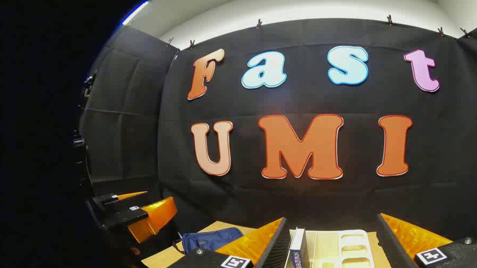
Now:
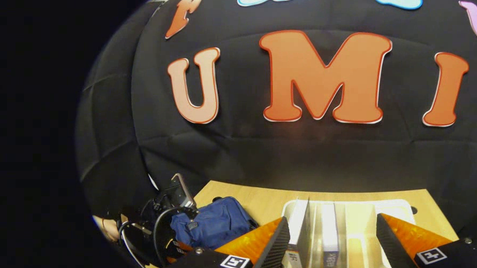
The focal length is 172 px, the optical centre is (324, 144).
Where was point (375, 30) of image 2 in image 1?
[331, 109]
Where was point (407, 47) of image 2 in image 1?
[357, 118]
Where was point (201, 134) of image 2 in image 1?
[214, 183]
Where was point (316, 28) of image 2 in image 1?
[293, 112]
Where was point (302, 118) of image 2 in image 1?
[287, 176]
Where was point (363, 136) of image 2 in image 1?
[332, 188]
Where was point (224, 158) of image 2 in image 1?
[230, 203]
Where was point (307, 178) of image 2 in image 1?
[294, 221]
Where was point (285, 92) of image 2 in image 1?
[275, 159]
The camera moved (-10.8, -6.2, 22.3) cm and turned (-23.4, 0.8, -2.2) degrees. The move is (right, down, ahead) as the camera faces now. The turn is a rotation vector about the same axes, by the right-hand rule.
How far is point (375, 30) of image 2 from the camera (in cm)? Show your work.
In image 1: (331, 109)
Lens distortion: too large to triangulate
Depth by eye ≈ 36.6 cm
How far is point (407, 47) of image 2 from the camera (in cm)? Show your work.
In image 1: (357, 118)
Lens distortion: too large to triangulate
Depth by eye ≈ 38.5 cm
